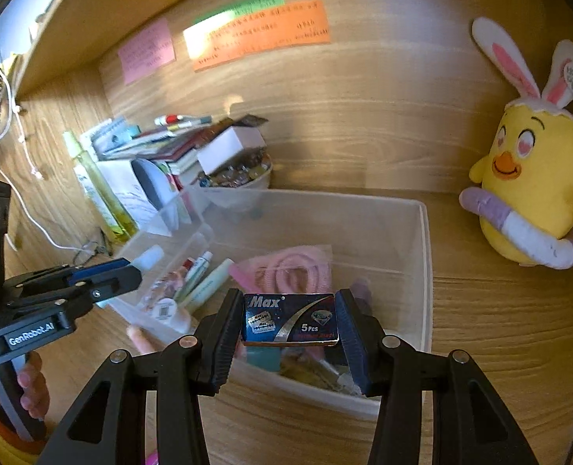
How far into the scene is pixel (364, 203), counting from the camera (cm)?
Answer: 20 centimetres
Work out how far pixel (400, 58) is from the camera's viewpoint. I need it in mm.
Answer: 208 millimetres
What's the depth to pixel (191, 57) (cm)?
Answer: 28 centimetres
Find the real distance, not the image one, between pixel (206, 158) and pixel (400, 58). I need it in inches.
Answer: 11 inches
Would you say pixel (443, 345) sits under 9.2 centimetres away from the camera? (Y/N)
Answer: N
